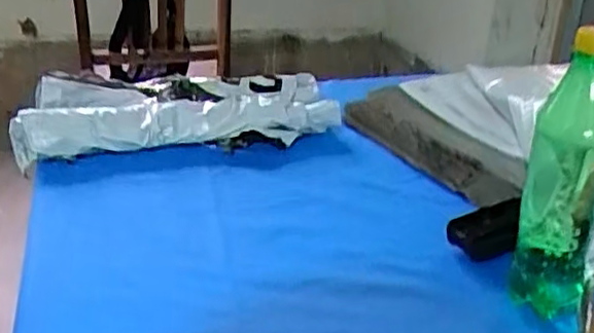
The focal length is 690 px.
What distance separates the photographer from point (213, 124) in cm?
83.9

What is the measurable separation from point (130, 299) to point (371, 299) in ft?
0.66

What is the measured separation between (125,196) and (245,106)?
206mm

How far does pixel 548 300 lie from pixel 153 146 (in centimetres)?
48.1

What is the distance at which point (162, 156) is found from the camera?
823 millimetres

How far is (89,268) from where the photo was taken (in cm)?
60.4

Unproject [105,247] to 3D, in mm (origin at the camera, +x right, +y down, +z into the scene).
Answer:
(-176, 74, 637)

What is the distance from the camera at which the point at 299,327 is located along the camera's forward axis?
55.1cm

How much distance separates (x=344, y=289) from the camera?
59.7 centimetres

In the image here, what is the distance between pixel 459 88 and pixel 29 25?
6.251ft

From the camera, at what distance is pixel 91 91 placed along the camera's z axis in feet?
2.85

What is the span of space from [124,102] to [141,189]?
143 millimetres

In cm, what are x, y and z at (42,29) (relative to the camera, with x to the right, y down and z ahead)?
(-87.6, -47.3, 236.8)

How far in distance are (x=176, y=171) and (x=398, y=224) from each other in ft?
0.88

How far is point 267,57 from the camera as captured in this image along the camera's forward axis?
2.46 m

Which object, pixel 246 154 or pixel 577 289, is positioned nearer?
pixel 577 289

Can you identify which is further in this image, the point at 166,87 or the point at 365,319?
the point at 166,87

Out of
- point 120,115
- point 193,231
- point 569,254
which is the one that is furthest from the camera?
point 120,115

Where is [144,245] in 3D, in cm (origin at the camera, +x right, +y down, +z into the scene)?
(-14.5, 7.5, 65.5)

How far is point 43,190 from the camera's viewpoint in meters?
0.71

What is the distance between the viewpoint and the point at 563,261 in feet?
1.79

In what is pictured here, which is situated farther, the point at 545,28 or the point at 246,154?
the point at 545,28

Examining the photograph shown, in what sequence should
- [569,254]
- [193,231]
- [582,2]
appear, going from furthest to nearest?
[582,2] → [193,231] → [569,254]
